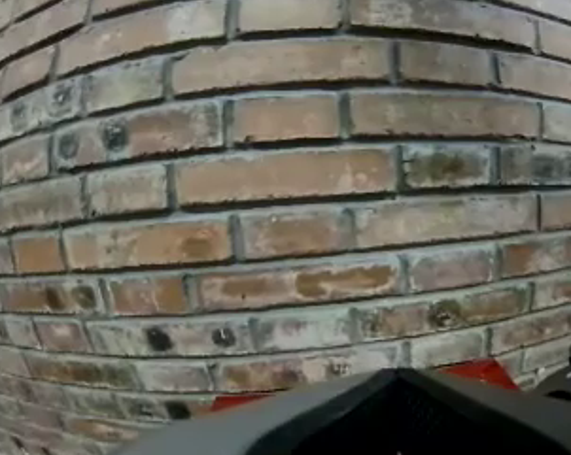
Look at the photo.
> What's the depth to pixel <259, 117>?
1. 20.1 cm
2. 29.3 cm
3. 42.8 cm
2
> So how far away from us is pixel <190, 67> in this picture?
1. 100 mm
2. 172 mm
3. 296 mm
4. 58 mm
3
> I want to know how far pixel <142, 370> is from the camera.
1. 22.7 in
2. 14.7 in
2
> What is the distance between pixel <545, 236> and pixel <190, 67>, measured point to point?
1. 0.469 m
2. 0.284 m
1
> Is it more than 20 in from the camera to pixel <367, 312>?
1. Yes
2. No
2
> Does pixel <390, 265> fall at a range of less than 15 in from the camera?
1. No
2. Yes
2
